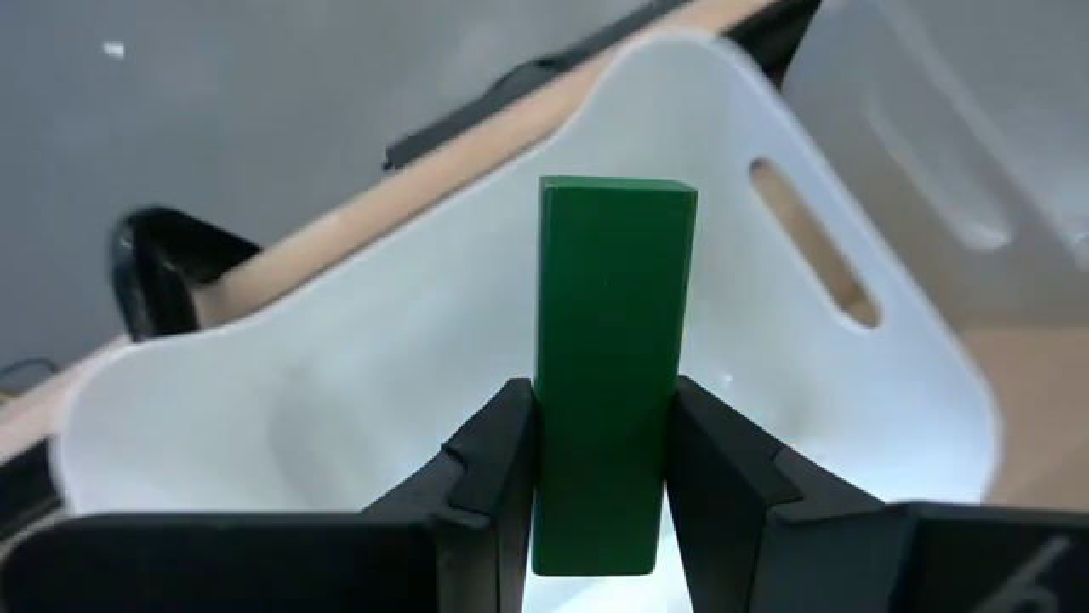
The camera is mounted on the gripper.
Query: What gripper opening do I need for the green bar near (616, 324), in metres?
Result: Around 0.023 m, I'd say.
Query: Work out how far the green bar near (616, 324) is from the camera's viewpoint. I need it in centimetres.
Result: 9.1 cm or so.
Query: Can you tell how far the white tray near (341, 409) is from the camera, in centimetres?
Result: That's 20.3 cm.
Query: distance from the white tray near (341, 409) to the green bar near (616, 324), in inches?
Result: roughly 5.8 in
